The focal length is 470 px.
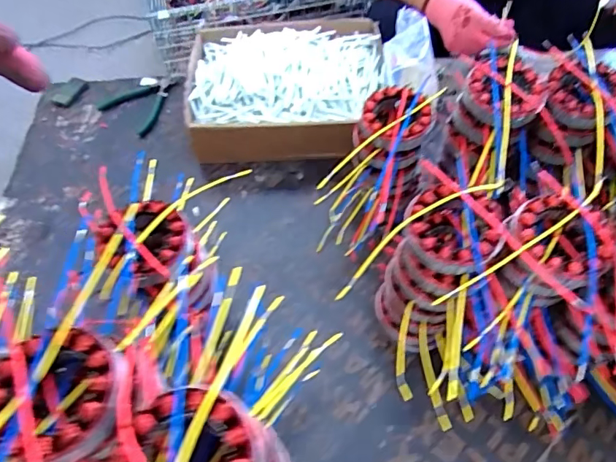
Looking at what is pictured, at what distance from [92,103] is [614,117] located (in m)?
0.83

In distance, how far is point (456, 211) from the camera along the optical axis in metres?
0.48

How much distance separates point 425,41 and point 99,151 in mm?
556

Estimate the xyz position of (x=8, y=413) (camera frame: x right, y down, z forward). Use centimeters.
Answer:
(-19.0, 11.6, 30.1)

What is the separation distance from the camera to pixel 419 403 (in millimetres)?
572

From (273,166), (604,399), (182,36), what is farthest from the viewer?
(182,36)

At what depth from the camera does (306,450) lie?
0.55 metres

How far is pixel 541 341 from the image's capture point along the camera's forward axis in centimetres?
54.1

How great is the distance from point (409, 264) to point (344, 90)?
1.272 ft

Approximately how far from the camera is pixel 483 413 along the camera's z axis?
552 mm

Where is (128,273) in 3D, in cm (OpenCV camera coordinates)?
(-16.0, 3.7, 42.1)

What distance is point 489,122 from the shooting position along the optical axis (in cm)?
53.6

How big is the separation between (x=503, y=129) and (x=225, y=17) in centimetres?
119.0

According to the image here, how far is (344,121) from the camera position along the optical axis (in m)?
0.70

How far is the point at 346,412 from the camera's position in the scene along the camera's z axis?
568mm

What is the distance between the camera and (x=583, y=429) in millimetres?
543

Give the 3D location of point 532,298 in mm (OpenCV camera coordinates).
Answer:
(220, 65, 471)

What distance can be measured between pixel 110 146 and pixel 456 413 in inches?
26.38

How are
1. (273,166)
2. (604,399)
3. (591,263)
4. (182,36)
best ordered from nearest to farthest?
(591,263), (604,399), (273,166), (182,36)

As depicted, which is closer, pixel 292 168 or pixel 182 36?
pixel 292 168

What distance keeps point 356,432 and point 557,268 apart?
0.29m

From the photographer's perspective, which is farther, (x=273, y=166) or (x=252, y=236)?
(x=273, y=166)
